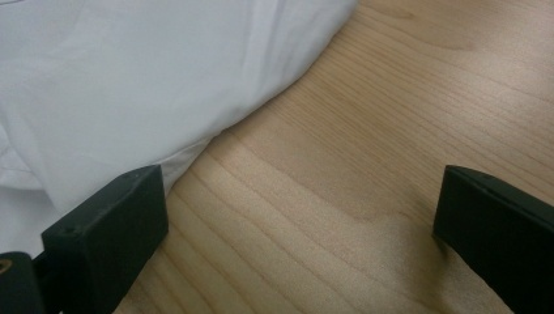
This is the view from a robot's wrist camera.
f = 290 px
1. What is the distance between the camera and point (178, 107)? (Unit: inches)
The depth is 4.2 inches.
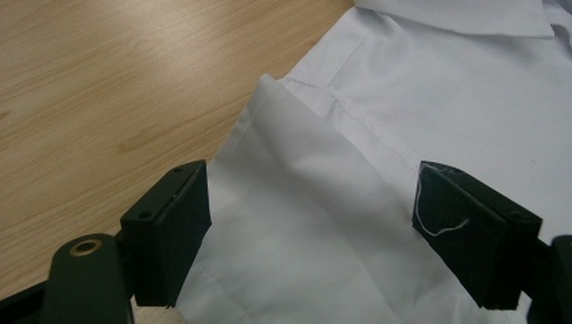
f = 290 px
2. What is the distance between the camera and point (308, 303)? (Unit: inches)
The depth is 4.1 inches.
